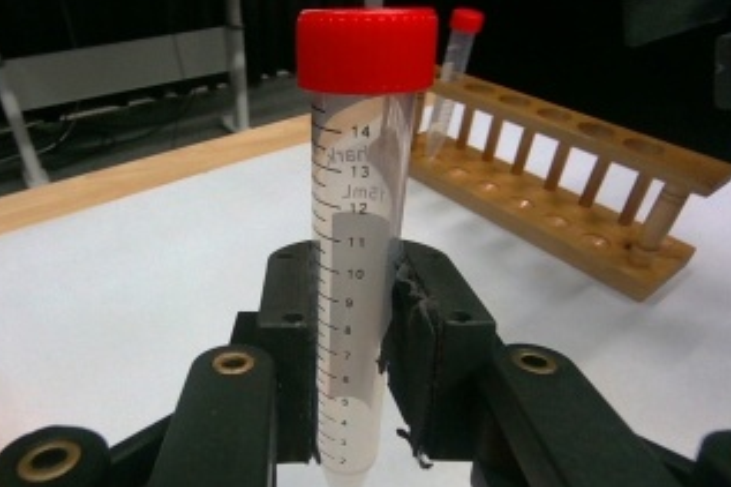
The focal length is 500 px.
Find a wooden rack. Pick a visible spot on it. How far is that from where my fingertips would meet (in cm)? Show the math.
Where the fingertips would meet: at (349, 302), depth ~ 11.4 cm
Wooden rack: at (623, 250), depth ~ 33.4 cm
Ahead = object depth - fingertip depth = 33.4 - 11.4 = 22.0 cm
Right of the fingertips ~ 20.3 cm
Down from the fingertips ~ -2.0 cm
Total distance = sqrt(ahead**2 + right**2 + down**2) = sqrt(22.0**2 + 20.3**2 + (-2.0)**2) = 30.0 cm
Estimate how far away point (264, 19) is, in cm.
222.6
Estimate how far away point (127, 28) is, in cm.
180.2
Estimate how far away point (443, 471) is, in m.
0.225
